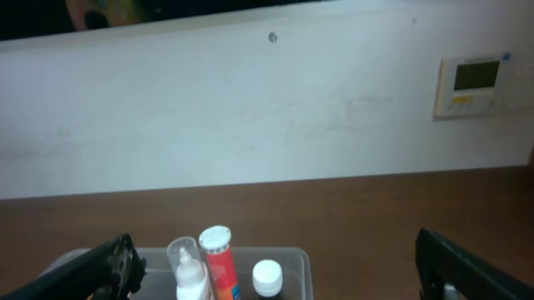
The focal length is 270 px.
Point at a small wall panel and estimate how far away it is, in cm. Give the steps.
Location: (472, 85)
Opposite edges: (438, 88), (506, 82)
Size in the image = √((506 - 438)² + (88 - 82)²) = 68 px
Real size ≈ 13.3 cm
Depth = focal length × real size / size in the image = 270 × 13.3 / 68 = 52.8 cm
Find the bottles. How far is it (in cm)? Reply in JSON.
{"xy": [219, 262], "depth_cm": 28.4}
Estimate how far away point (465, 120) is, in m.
0.588
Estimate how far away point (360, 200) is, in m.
0.561
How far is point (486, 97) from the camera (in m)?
0.560
